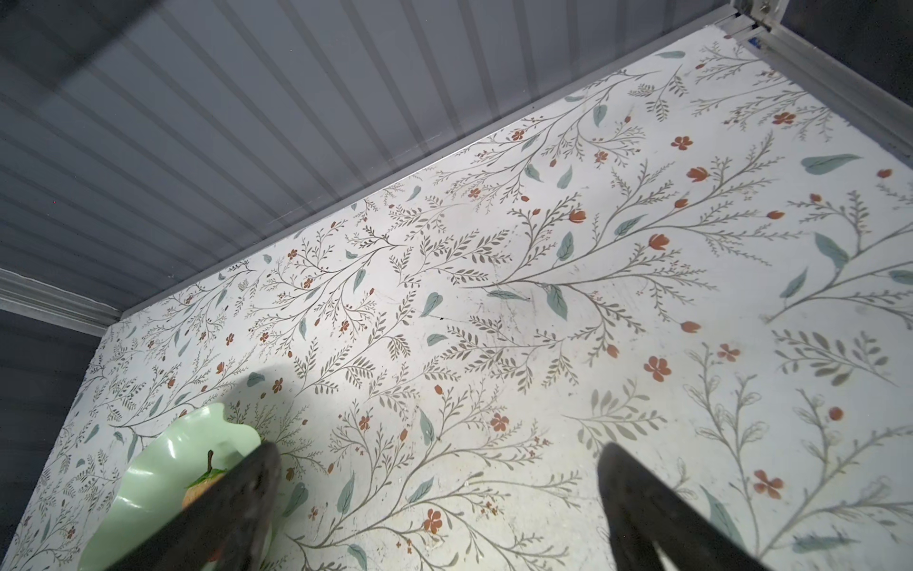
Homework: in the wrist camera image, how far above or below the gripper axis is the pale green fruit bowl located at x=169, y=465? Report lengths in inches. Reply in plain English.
Jog 9.6 inches down.
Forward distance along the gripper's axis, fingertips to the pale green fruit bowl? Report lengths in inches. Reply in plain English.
6.7 inches or so.
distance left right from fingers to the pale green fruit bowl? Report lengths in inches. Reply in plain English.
11.6 inches to the left to line up with the pale green fruit bowl.
